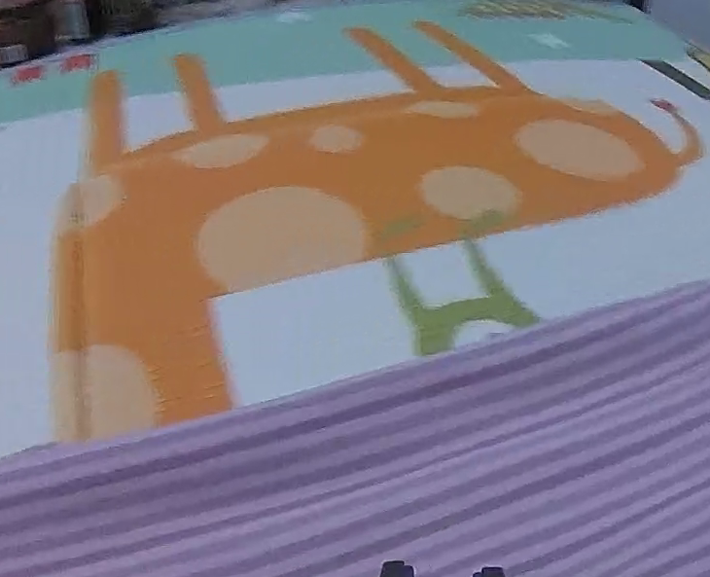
pixel (445, 250) depth (from camera): 32.2 cm
distance from pixel (8, 29) to pixel (272, 516): 63.7 cm
distance from camera to pixel (479, 20): 65.8 cm
depth to pixel (8, 29): 63.6 cm
camera range to pixel (272, 516): 19.7 cm
pixel (311, 446)/pixel (559, 230) farther from lens: pixel (559, 230)
pixel (296, 203) distance to camera: 36.0 cm
3D distance between pixel (559, 230) and pixel (311, 446): 18.2 cm
